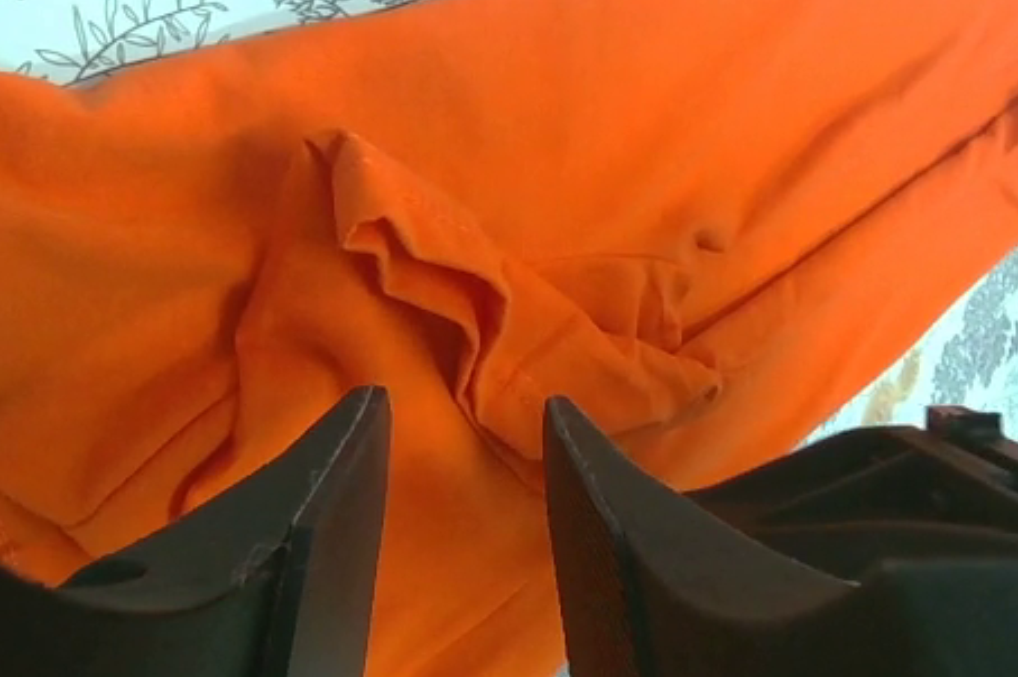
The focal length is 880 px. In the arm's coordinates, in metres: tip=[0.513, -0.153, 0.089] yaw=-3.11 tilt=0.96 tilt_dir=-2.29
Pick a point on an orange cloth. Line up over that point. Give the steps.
Orange cloth: at (676, 193)
Going straight down, the gripper lands at: (299, 350)
Gap right in the picture ≈ 0.155 m
Gap up in the picture ≈ 0.019 m
Picture right, in the arm's axes = (cos(yaw), sin(yaw)) = (cos(-3.11), sin(-3.11)) = (-1.000, -0.032)
Picture up, in the arm's axes = (-sin(yaw), cos(yaw)) = (0.032, -1.000)
Move = gap right × picture right + gap up × picture up = 0.155 × (-1.000, -0.032) + 0.019 × (0.032, -1.000) = (-0.154, -0.024) m
Goal = tip + move = (0.513, -0.153) + (-0.154, -0.024) = (0.359, -0.177) m
Distance to move = √((-0.154)² + (-0.024)²) = 0.156 m
Lined up before the move (within 0.02 m)? 0.156 ≥ 0.02, so no
